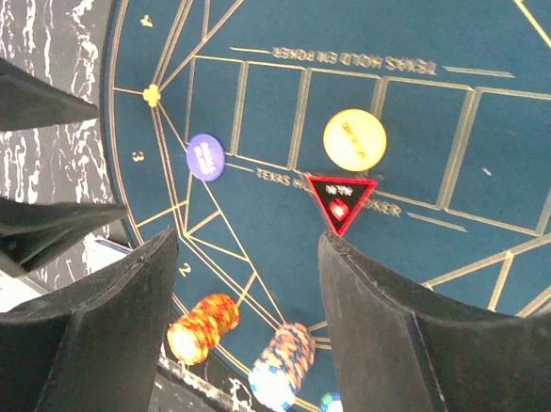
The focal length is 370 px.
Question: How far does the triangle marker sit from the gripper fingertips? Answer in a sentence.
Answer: Measured at the fingertips, my distance to the triangle marker is 17.6 centimetres.

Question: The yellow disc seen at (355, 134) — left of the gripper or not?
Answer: No.

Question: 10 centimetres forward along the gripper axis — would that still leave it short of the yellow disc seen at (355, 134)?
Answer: Yes.

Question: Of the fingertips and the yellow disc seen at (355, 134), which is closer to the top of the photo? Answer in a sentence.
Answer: The yellow disc seen at (355, 134) is closer to the top edge than the fingertips.

